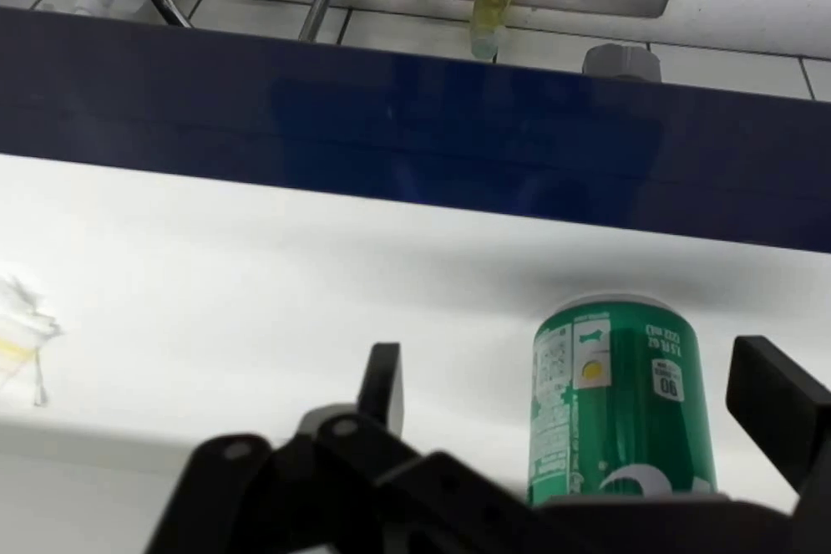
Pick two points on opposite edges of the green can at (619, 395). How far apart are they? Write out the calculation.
Physical size ~ 5.3 cm
Opposite edges: (532, 402), (702, 390)
Size in the image = sqrt((702 - 532)**2 + (402 - 390)**2) = 170 px
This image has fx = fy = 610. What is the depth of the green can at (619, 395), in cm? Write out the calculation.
Distance from the camera = focal length * physical size / size in the image = 610 * 5.3 / 170 = 19.0 cm
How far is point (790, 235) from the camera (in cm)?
18.2
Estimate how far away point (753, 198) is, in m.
0.191
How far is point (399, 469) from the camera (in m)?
0.097
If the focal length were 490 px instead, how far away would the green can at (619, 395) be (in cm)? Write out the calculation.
Distance from the camera = focal length * physical size / size in the image = 490 * 5.3 / 170 = 15.3 cm
